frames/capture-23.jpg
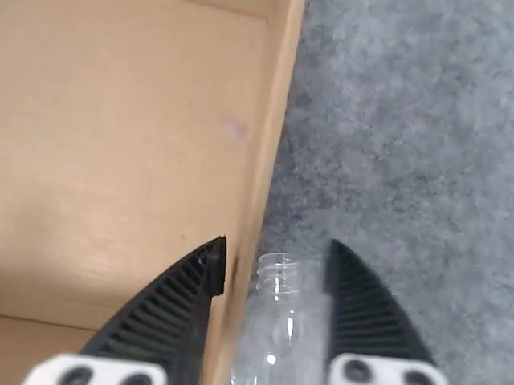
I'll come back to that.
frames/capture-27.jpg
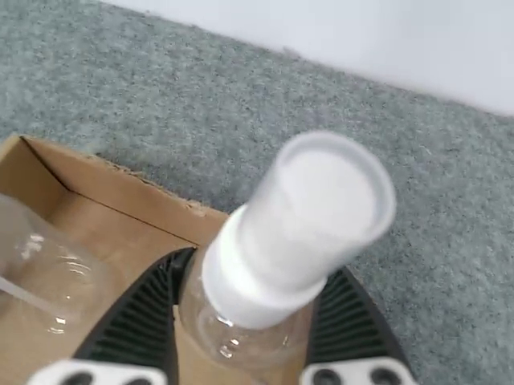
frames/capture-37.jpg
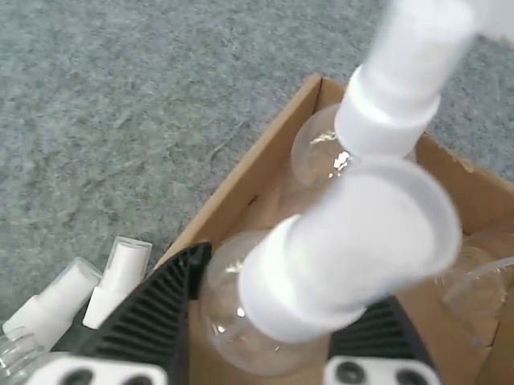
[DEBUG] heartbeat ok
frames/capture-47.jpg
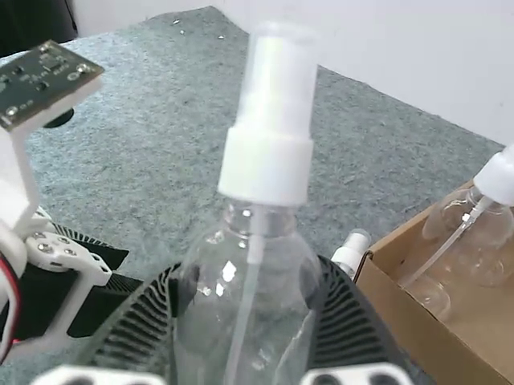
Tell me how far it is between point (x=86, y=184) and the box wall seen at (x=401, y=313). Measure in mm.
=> 326
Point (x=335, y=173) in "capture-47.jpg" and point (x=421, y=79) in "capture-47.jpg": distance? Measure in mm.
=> 257
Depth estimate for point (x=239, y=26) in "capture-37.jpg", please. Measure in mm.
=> 279
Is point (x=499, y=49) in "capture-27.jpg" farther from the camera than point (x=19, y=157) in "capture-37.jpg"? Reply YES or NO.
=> YES
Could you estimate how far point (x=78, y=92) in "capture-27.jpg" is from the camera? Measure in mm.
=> 320
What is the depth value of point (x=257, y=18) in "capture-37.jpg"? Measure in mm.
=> 282
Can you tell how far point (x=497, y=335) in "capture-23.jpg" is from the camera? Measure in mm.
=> 180
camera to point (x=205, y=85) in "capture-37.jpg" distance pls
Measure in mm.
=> 256
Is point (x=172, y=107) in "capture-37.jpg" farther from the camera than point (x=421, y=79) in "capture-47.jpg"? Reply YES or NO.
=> NO
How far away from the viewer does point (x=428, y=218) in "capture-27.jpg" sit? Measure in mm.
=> 307
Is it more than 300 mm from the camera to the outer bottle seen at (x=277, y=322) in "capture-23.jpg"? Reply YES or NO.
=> NO
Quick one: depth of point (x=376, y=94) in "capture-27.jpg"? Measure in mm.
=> 358
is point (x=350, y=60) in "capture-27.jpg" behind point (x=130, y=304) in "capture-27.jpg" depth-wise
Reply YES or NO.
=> YES
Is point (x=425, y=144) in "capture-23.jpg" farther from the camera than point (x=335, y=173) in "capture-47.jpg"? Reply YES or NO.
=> NO
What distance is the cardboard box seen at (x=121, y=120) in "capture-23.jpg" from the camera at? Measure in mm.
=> 182
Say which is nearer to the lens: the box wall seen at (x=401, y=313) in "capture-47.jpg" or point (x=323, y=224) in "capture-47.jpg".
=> box wall seen at (x=401, y=313) in "capture-47.jpg"
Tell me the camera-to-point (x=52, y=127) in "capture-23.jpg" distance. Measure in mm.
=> 181
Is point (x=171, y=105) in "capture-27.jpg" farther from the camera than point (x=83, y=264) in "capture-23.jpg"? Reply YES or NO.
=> YES
